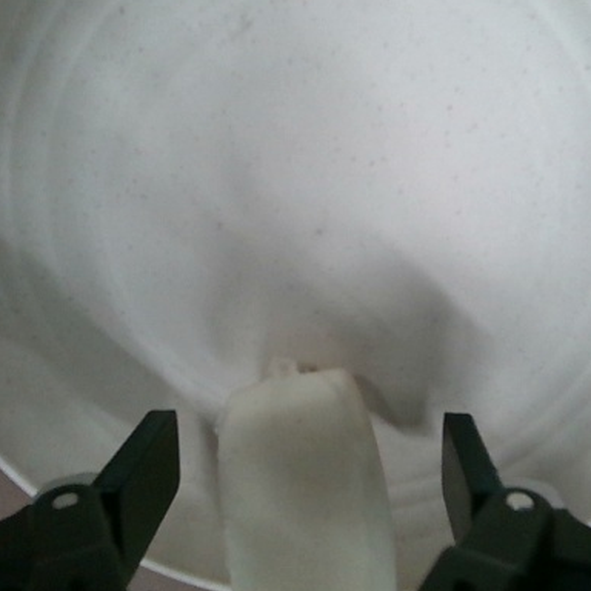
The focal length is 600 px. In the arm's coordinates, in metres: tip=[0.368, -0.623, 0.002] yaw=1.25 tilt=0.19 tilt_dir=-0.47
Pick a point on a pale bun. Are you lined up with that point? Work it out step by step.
Pale bun: pixel (307, 482)
Spot straight below the gripper: (309, 459)
Offset right in the image ~ 0.002 m
Offset up in the image ~ 0.012 m (measured parallel to the ground, though from here the point appears below the landing spot)
Image right, in the arm's axes = (cos(yaw), sin(yaw)) = (cos(1.25), sin(1.25)) = (0.315, 0.949)
Image up, in the arm's axes = (-sin(yaw), cos(yaw)) = (-0.949, 0.315)
Move = offset right * image right + offset up * image up = 0.002 * (0.315, 0.949) + 0.012 * (-0.949, 0.315) = (-0.011, 0.006) m
Goal = tip + move = (0.368, -0.623) + (-0.011, 0.006) = (0.357, -0.617) m
Length of the move = sqrt((-0.011)**2 + 0.006**2) = 0.013 m
Lined up (within 0.02 m)? 0.013 < 0.02, so yes
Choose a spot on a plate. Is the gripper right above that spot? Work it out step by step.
Plate: pixel (328, 120)
Spot straight below the gripper: (309, 459)
Offset right in the image ~ 0.007 m
Offset up in the image ~ 0.092 m
Image right, in the arm's axes = (cos(yaw), sin(yaw)) = (cos(1.25), sin(1.25)) = (0.315, 0.949)
Image up, in the arm's axes = (-sin(yaw), cos(yaw)) = (-0.949, 0.315)
Move = offset right * image right + offset up * image up = 0.007 * (0.315, 0.949) + 0.092 * (-0.949, 0.315) = (-0.085, 0.036) m
Goal = tip + move = (0.368, -0.623) + (-0.085, 0.036) = (0.283, -0.587) m
Length of the move = sqrt((-0.085)**2 + 0.036**2) = 0.092 m
Lined up (within 0.02 m)? 0.092 >= 0.02, so no
